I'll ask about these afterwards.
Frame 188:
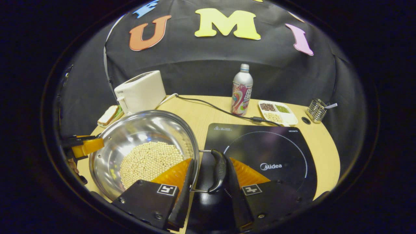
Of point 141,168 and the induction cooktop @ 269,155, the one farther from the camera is the induction cooktop @ 269,155.
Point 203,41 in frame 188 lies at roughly 15.6 inches from the camera.
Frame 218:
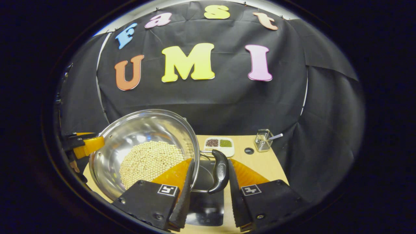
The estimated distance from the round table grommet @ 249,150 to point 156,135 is 18.2 inches.
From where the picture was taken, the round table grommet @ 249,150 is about 19.7 inches away.
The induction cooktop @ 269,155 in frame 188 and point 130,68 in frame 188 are 33.4 inches apart.
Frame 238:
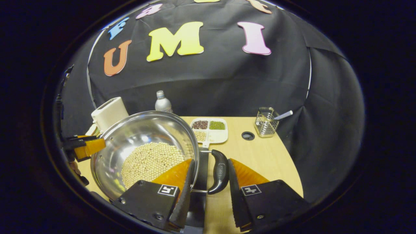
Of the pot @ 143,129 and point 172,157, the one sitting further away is the pot @ 143,129.
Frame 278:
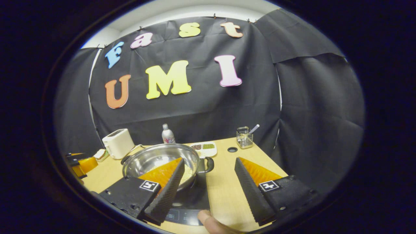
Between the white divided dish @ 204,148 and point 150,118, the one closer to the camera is the white divided dish @ 204,148.
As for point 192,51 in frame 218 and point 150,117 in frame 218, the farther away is point 192,51 in frame 218.
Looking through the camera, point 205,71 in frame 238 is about 20.4 inches away.
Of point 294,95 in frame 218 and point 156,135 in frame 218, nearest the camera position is point 156,135 in frame 218.
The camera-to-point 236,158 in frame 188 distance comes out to 7.6 inches.
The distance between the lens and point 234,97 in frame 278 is 29.1 inches.
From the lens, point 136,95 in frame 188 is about 12.5 inches away.
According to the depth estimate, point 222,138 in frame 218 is 23.8 inches from the camera.
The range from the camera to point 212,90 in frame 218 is 25.7 inches.
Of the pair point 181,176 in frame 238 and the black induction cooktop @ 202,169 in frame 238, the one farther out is the black induction cooktop @ 202,169 in frame 238.
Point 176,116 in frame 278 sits 29.4 inches from the camera.
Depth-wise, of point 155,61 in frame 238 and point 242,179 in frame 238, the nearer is point 242,179 in frame 238.
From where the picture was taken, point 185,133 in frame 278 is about 30.6 inches away.
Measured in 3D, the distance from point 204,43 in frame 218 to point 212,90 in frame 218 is 15.2 inches.
